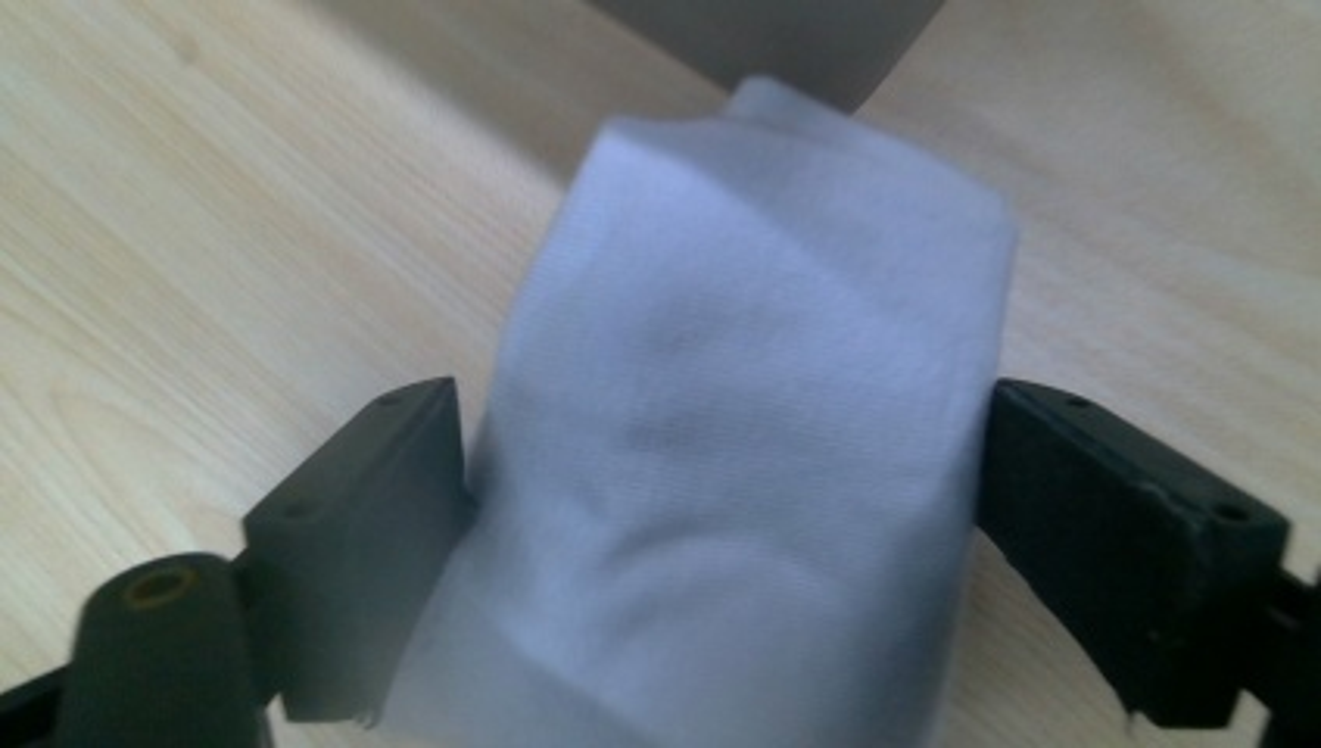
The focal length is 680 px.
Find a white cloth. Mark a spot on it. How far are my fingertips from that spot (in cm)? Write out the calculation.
Where the fingertips would meet: pixel (712, 412), depth ≈ 11.2 cm
White cloth: pixel (699, 590), depth ≈ 8.6 cm
Forward = object depth - fingertip depth = 8.6 - 11.2 = -2.6 cm
Right of the fingertips ≈ -0.4 cm
Down from the fingertips ≈ 2.1 cm
Distance = √(forward² + right² + down²) = √((-2.6)² + (-0.4)² + 2.1²) = 3.4 cm
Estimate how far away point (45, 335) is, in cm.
15.2
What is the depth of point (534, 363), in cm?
8.9
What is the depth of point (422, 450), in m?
0.082
